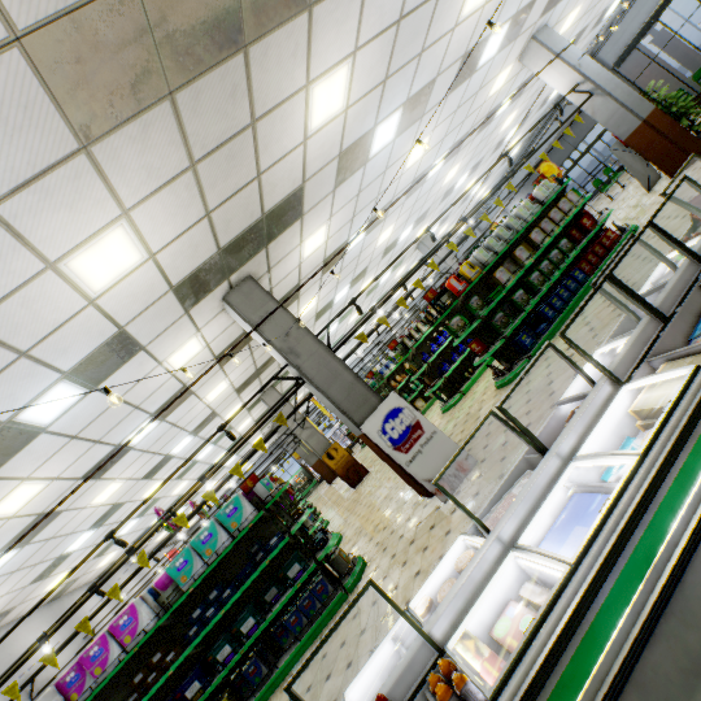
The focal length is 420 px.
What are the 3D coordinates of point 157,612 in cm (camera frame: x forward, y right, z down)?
(639, -301, 408)

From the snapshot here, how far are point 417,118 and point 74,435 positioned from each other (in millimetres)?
8703

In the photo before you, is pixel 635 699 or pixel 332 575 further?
pixel 332 575

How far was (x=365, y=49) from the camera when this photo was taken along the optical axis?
5.49m

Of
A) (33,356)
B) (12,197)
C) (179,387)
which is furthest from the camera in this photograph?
(179,387)

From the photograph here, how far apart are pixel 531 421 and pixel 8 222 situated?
624 centimetres

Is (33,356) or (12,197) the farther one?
(33,356)

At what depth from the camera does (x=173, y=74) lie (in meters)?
3.58

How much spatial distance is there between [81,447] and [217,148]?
5.76 metres

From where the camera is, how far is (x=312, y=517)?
10.3 meters

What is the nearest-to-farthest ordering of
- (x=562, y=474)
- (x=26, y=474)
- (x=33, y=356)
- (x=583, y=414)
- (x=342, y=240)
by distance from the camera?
(x=562, y=474) < (x=583, y=414) < (x=33, y=356) < (x=26, y=474) < (x=342, y=240)

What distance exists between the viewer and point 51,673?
1134cm

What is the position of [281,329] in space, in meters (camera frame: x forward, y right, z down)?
(7.36, -1.24, -0.37)

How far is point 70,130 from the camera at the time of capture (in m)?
3.22

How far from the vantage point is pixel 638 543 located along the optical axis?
176 cm

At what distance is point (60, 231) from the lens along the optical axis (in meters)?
3.80

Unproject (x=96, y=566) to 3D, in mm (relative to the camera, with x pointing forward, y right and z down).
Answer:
(15199, -9432, 8039)

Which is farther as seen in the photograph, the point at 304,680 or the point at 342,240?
the point at 342,240

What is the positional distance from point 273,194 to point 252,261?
1437mm

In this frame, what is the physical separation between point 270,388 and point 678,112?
14777 mm

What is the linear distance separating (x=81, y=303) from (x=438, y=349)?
29.5ft

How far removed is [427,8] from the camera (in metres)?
5.95

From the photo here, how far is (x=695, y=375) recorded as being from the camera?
2.07 metres
